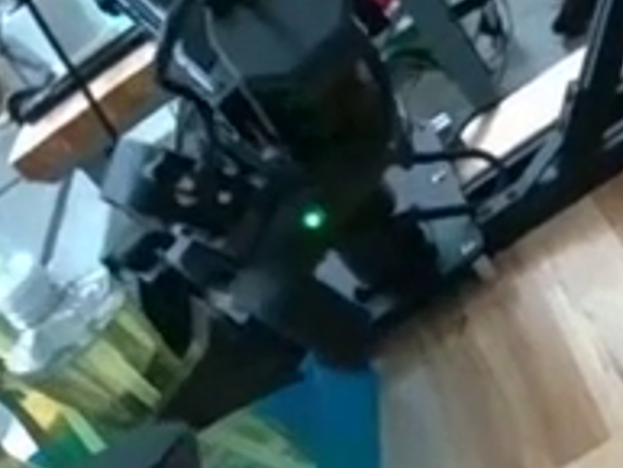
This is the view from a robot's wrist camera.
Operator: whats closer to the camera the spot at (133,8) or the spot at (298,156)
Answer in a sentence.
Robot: Between the spot at (133,8) and the spot at (298,156), the one closer to the camera is the spot at (298,156).
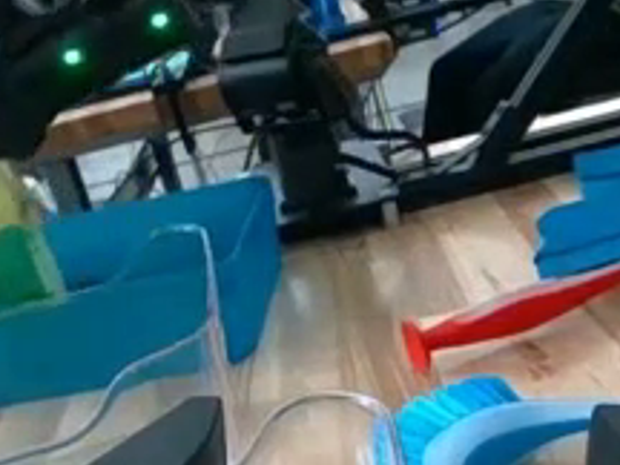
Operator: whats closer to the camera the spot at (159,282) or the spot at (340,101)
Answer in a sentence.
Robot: Between the spot at (159,282) and the spot at (340,101), the one closer to the camera is the spot at (159,282).
